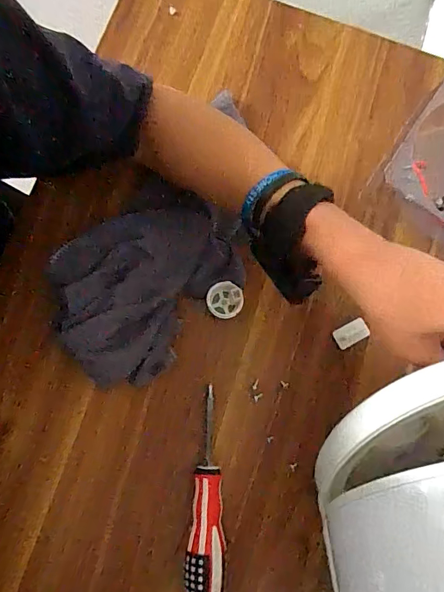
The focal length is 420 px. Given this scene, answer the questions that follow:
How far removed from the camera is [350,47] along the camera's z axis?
0.513 meters

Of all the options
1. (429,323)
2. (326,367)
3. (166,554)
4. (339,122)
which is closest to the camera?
(429,323)

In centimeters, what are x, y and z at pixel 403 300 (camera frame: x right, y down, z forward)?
(13.0, 0.3, 29.7)

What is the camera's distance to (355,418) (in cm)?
28.6

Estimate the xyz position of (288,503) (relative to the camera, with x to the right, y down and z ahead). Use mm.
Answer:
(64, 199, 399)

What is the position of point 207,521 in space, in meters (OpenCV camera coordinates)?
(-0.012, 0.193, 0.356)

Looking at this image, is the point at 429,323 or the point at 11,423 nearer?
the point at 429,323

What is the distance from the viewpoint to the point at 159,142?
0.369 m

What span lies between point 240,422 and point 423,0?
1690 millimetres

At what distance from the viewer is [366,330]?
421mm

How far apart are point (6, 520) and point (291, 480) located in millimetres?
260

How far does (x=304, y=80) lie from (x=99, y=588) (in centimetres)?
54.6

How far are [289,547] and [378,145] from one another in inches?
17.08

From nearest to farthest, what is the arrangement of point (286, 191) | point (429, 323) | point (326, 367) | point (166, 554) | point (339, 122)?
point (429, 323) → point (286, 191) → point (166, 554) → point (326, 367) → point (339, 122)

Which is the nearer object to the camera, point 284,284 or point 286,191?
point 286,191

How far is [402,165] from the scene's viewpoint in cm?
46.0

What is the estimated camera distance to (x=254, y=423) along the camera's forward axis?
400 millimetres

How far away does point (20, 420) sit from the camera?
0.394m

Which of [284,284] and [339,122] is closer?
[284,284]

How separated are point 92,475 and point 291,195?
1.006 feet

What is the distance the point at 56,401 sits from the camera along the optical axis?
0.396 m

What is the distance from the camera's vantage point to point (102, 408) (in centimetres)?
39.7
